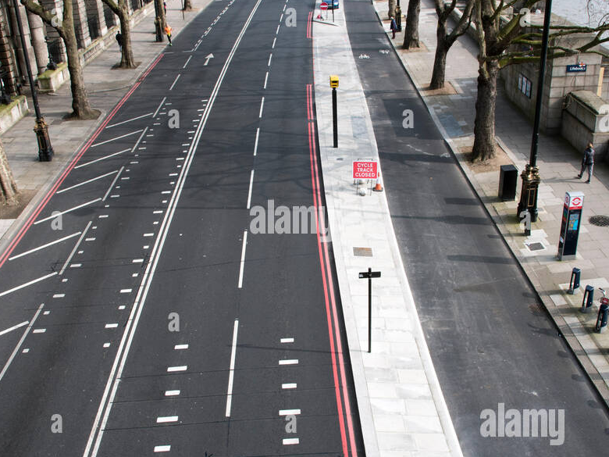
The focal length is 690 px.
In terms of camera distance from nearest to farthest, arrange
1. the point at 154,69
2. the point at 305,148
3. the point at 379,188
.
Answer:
the point at 379,188 → the point at 305,148 → the point at 154,69

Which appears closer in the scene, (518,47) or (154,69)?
(518,47)

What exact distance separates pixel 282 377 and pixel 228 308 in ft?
11.2

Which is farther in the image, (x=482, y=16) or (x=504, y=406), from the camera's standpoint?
(x=482, y=16)

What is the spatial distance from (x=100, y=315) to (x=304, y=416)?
7130mm

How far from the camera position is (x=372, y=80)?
41.5 metres

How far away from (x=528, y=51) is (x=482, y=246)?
17.1 m

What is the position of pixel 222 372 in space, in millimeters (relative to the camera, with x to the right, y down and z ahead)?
(-1982, 3491, 16663)

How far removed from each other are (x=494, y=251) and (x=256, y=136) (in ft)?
48.0

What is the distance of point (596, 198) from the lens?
81.2 feet

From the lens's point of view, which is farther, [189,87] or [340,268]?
[189,87]

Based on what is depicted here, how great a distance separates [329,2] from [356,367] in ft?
175

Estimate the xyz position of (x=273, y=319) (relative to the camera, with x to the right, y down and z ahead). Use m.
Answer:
(-0.84, 2.46, 18.67)

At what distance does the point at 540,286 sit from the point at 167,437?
37.1ft

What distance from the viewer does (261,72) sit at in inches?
1756

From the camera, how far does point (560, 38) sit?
103 ft

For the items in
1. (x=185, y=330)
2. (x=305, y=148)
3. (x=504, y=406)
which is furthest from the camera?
(x=305, y=148)

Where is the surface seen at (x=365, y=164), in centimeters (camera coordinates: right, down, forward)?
(216, -227, 2493)

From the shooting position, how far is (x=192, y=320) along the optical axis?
18.7 metres

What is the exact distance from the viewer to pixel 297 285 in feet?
66.4

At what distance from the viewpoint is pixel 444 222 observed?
78.5 feet

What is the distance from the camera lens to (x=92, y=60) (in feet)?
162

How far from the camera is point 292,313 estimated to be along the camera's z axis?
1890 cm
